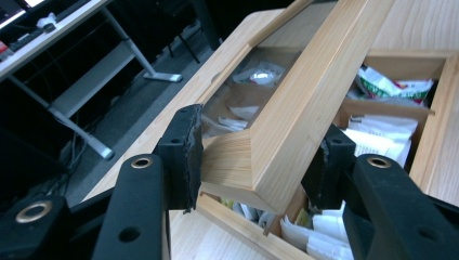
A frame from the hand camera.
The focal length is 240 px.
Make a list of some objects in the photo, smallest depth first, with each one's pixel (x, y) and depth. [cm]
1. white paper packet: [333, 226], 17.5 cm
2. white paper packet: [402, 129], 19.2 cm
3. white paper packet: [366, 143], 20.4 cm
4. clear plastic packet: [370, 81], 21.5 cm
5. clear plastic packet: [355, 93], 22.5 cm
6. clear plastic packet: [266, 74], 31.8 cm
7. white desk: [67, 104], 165.3 cm

